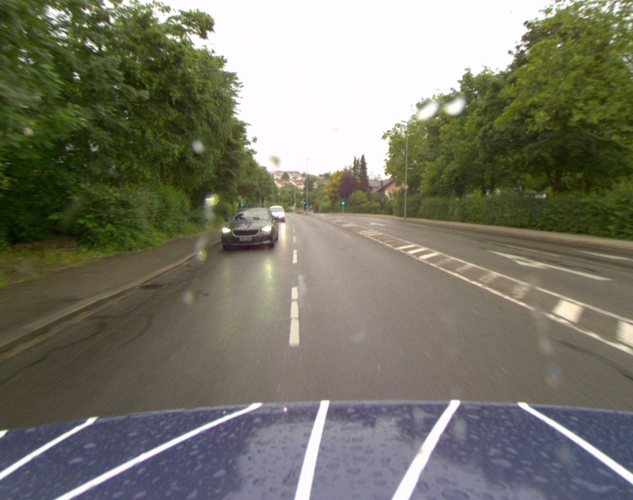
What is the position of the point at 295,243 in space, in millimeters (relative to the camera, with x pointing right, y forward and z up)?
(-848, 15974, 295)

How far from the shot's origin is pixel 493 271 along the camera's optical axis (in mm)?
9128

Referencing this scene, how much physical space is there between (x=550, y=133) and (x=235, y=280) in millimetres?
17298

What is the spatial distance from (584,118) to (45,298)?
1793cm

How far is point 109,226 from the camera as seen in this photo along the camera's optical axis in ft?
41.8

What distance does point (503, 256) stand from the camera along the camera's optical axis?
39.2ft

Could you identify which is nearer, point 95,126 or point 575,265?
point 575,265

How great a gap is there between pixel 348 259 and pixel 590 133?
12740 mm

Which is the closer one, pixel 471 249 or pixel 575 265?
pixel 575 265

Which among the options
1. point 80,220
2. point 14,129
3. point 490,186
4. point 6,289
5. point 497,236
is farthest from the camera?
point 490,186

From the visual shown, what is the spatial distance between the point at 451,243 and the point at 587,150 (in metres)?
7.77

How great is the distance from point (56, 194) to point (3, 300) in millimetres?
5736

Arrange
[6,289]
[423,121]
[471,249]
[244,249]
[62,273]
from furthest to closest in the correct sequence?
1. [423,121]
2. [244,249]
3. [471,249]
4. [62,273]
5. [6,289]

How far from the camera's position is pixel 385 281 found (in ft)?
27.0

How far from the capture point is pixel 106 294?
7.76 meters

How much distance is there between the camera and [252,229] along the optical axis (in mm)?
13727

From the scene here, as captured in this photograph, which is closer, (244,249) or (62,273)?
(62,273)

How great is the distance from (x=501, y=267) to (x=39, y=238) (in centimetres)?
1324

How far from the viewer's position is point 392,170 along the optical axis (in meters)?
44.9

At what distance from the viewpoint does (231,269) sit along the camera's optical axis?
34.3 ft

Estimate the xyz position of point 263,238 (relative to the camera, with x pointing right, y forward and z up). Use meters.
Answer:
(-1.85, 13.63, 0.45)

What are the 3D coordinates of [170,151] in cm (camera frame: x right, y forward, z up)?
(-512, 1339, 349)

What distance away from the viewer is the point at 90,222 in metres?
11.7
